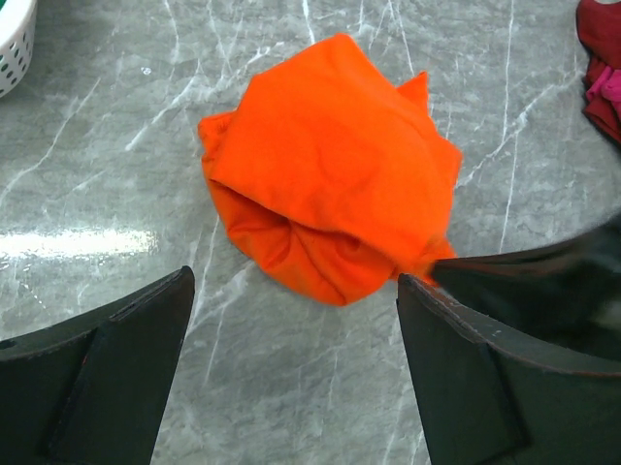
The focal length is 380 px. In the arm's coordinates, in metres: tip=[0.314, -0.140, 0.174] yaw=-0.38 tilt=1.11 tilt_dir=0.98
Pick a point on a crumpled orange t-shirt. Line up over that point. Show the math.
Crumpled orange t-shirt: at (330, 185)
Spot straight below the gripper: (223, 291)
Error right in the picture ≈ 0.055 m
Error up in the picture ≈ 0.070 m
Picture right, in the arm's axes = (cos(yaw), sin(yaw)) = (cos(-0.38), sin(-0.38)) = (0.929, -0.371)
Picture up, in the arm's axes = (-sin(yaw), cos(yaw)) = (0.371, 0.929)
Move = error right × picture right + error up × picture up = 0.055 × (0.929, -0.371) + 0.070 × (0.371, 0.929) = (0.077, 0.045) m
Target = tip + move = (0.314, -0.140) + (0.077, 0.045) = (0.391, -0.095) m
Distance to move = √(0.077² + 0.045²) = 0.089 m
Lined up before moving (within 0.02 m)? 0.089 ≥ 0.02, so no
